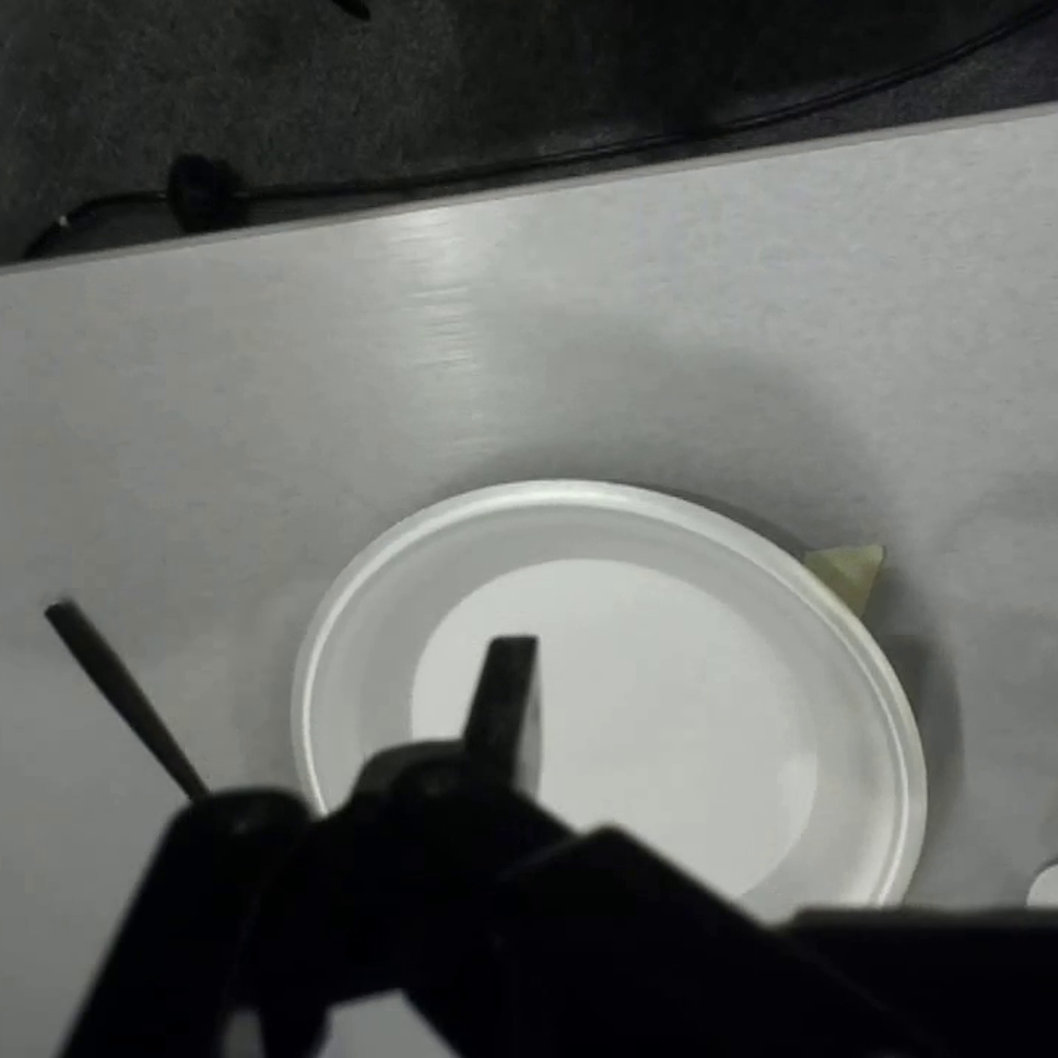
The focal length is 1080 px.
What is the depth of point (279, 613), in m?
0.41
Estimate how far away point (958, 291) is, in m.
0.32
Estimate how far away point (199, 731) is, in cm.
43.7
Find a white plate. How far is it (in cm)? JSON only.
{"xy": [726, 717], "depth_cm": 38.3}
